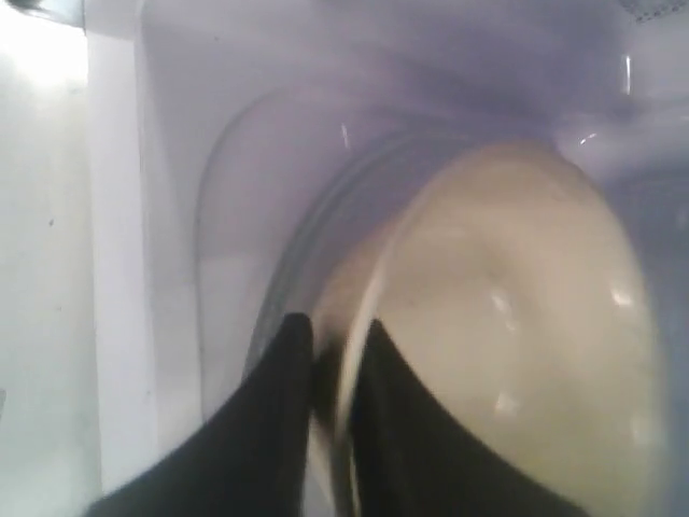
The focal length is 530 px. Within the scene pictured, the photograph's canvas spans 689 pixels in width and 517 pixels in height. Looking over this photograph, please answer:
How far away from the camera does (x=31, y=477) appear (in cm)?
14.9

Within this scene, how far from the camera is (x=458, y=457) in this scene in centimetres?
7.1

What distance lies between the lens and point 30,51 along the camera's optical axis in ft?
0.533

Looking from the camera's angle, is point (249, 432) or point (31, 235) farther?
point (31, 235)

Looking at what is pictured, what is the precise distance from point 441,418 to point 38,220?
0.134 m

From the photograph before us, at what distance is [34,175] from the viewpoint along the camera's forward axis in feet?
0.522

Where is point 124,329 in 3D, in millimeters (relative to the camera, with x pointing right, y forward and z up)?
(-70, 171, -31)

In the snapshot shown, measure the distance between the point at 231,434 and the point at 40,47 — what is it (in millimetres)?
146

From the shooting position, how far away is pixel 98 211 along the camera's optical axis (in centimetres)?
16.9

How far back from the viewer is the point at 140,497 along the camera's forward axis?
62mm

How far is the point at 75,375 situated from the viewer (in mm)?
160

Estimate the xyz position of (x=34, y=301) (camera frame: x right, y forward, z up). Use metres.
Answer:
(-0.089, 0.155, -0.019)

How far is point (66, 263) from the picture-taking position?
6.38 inches

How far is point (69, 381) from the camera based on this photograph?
15.9 cm

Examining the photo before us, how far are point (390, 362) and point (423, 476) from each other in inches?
1.20

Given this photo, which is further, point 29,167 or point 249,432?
point 29,167

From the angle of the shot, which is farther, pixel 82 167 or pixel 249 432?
pixel 82 167

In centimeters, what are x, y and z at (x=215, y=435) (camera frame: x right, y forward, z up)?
(-1.8, 7.5, -2.8)

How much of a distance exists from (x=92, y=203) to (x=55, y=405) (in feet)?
0.202

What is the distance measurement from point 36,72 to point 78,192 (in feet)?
0.124

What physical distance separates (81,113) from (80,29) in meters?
0.028
